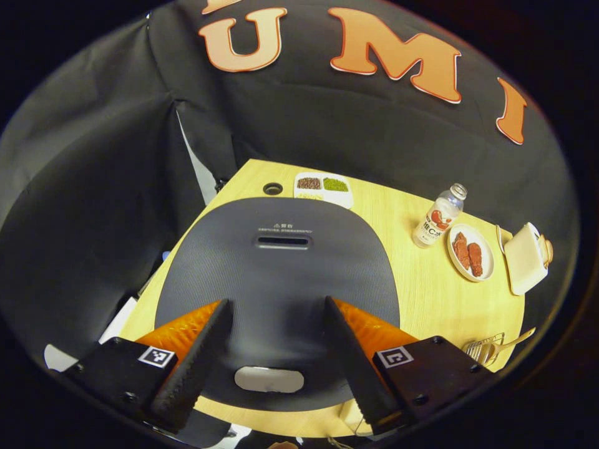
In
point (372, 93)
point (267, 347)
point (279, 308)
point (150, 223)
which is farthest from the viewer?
point (150, 223)

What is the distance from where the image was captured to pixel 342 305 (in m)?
0.143

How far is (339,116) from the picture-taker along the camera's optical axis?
0.482 meters

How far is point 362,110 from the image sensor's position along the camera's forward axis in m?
0.439

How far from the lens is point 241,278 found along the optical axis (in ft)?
0.578

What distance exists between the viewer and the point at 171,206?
0.834m

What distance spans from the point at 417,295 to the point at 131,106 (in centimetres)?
104.2

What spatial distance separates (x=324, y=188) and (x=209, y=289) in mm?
464

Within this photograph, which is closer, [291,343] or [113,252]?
[291,343]

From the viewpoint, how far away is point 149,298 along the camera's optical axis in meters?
0.307

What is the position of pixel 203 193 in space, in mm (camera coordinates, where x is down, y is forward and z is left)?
(-215, 1060, 558)

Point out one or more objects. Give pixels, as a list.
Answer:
- wooden spoon [518, 340]
- wire chopstick holder [474, 349]

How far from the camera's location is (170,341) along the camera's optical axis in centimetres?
7.3

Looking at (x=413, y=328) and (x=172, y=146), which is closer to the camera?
(x=413, y=328)

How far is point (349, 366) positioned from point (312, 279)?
0.105 m

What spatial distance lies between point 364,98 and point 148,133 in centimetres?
74.9

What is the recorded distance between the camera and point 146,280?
30.09 inches

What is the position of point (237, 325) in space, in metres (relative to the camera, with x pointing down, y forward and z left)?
(0.099, 0.143, 0.050)
